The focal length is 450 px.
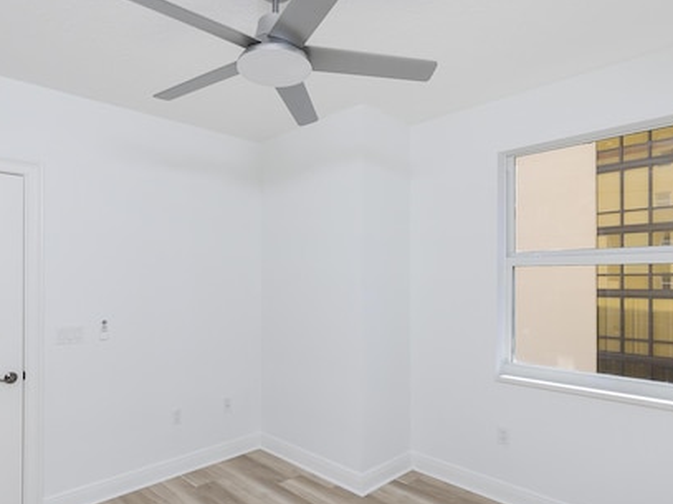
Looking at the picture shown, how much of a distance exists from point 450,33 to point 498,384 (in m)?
2.18

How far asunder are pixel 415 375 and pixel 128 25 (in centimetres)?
298

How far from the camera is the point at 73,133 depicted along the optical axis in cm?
287

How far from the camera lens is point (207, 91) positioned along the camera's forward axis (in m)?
2.89

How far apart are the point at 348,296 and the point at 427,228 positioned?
84 cm

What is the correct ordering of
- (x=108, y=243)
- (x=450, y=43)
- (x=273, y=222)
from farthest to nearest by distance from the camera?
1. (x=273, y=222)
2. (x=108, y=243)
3. (x=450, y=43)

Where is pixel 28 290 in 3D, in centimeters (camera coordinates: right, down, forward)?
(-188, 23, 262)

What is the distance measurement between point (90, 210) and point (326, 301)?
1.76m

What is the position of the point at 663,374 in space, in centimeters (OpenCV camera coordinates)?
(181, 69, 267)

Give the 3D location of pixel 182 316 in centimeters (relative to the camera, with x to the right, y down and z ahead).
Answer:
(-120, 50, 340)

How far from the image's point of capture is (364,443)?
3.16 meters

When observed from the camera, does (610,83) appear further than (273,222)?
No

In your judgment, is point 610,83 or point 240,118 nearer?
point 610,83

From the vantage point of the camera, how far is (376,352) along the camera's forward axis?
328 centimetres

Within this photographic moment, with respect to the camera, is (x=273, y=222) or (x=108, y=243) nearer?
(x=108, y=243)

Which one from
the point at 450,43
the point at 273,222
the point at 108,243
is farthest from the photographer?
the point at 273,222

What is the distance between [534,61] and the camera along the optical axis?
2.68 metres

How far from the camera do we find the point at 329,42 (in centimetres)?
233

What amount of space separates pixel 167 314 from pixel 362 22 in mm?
2368

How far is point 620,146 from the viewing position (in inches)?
114

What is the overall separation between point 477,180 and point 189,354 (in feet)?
8.17

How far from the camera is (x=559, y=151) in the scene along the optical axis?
3.14 m

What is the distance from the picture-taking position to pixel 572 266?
120 inches
